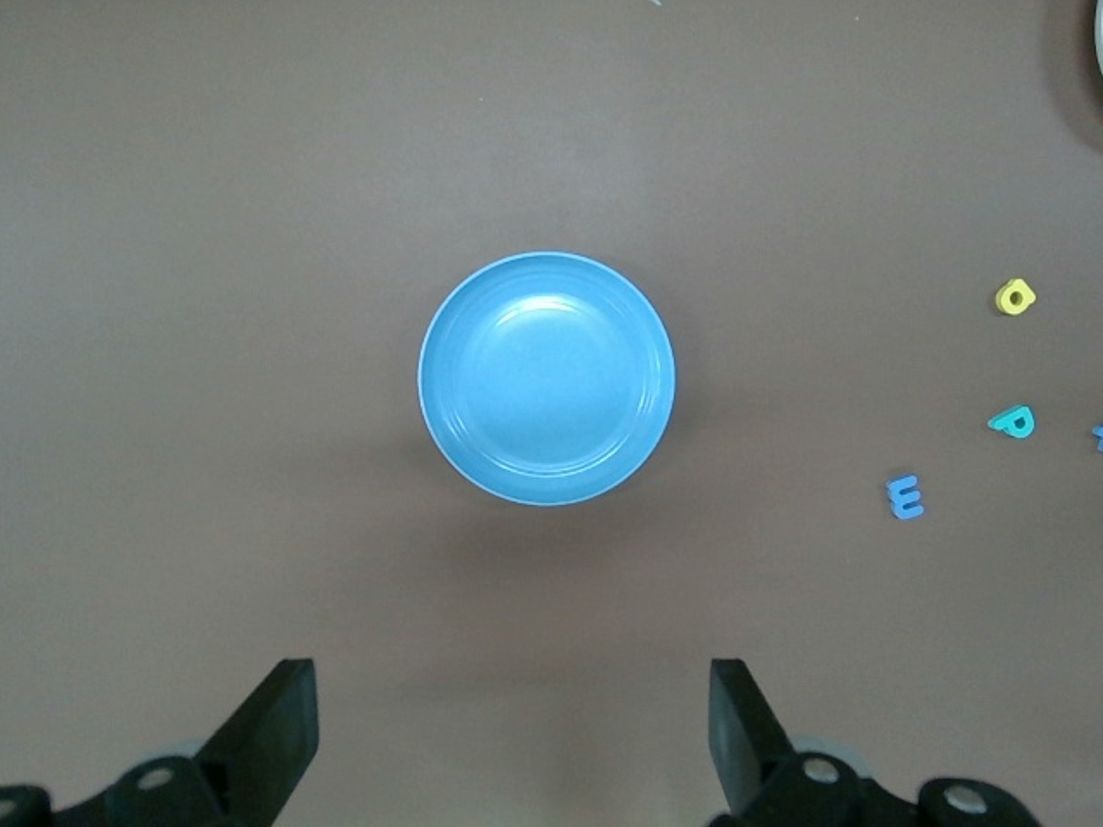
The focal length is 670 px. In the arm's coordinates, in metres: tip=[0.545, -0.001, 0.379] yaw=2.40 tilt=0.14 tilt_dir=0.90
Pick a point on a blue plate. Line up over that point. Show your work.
Blue plate: pixel (545, 371)
Spot straight below the gripper: (538, 392)
Offset right in the image ≈ 0.006 m
Offset up in the image ≈ 0.016 m
Image right, in the arm's axes = (cos(yaw), sin(yaw)) = (cos(2.40), sin(2.40)) = (-0.737, 0.675)
Image up, in the arm's axes = (-sin(yaw), cos(yaw)) = (-0.675, -0.737)
Move = offset right × image right + offset up × image up = 0.006 × (-0.737, 0.675) + 0.016 × (-0.675, -0.737) = (-0.015, -0.008) m
New position = tip + move = (0.545, -0.001) + (-0.015, -0.008) = (0.530, -0.009) m
Length of the move = √((-0.015)² + (-0.008)²) = 0.017 m
Lined up before the move (within 0.02 m)? 0.017 < 0.02, so yes
